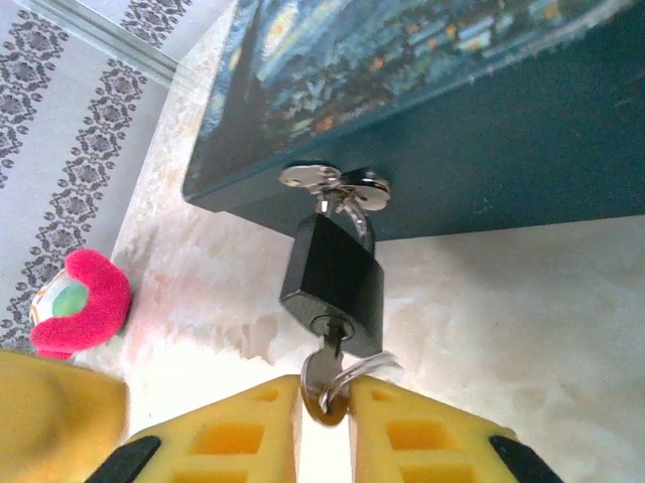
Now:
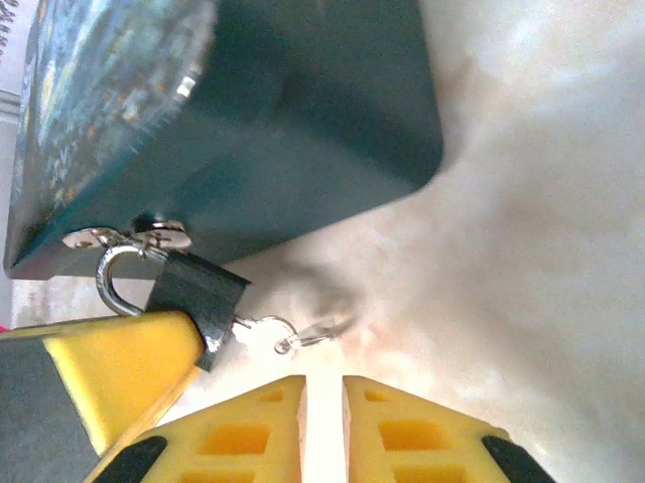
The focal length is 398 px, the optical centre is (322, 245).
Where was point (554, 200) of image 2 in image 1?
out of view
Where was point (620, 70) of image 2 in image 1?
out of view
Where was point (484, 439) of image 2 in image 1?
on the gripper
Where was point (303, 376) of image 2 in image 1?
moved
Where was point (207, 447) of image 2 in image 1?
on the gripper
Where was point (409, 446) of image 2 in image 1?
on the gripper
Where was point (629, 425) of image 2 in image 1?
out of view
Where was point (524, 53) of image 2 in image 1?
out of view
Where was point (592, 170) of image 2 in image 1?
out of view
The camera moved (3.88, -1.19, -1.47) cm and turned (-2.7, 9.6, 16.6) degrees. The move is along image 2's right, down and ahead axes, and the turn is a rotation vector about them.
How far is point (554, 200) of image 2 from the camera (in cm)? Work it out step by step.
In image 1: out of view, so can't triangulate
Depth ≈ 9.7 cm
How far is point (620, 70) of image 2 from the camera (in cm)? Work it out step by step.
In image 1: out of view, so can't triangulate
Depth ≈ 8.9 cm
